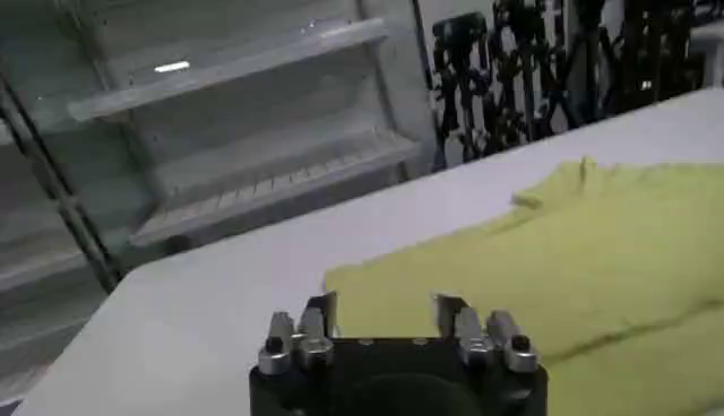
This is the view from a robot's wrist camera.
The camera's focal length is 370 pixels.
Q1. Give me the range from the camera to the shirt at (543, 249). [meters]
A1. 0.412 m.

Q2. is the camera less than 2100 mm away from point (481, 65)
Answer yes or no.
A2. Yes.

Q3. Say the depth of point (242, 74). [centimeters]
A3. 100.0 cm.

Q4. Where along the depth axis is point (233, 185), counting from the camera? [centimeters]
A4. 126.3 cm.

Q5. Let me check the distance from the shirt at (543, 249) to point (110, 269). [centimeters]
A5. 103.5 cm.

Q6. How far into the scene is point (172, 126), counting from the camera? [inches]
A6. 52.2 in.

